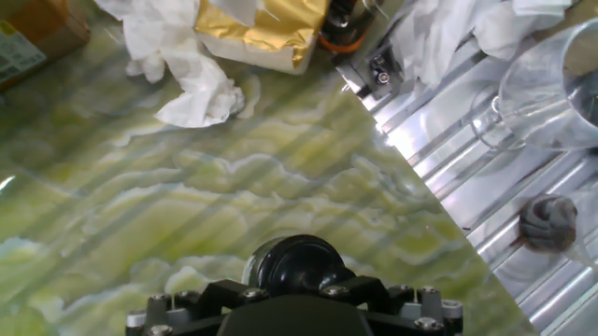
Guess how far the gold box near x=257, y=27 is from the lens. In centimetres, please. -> roughly 33.0 centimetres
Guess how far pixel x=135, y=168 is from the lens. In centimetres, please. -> roughly 37.1 centimetres
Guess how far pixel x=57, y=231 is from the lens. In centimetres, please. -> roughly 36.2 centimetres
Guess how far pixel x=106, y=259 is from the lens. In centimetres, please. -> roughly 36.4 centimetres
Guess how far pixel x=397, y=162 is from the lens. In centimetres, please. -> roughly 38.7 centimetres
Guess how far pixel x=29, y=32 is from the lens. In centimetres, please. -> roughly 31.7 centimetres
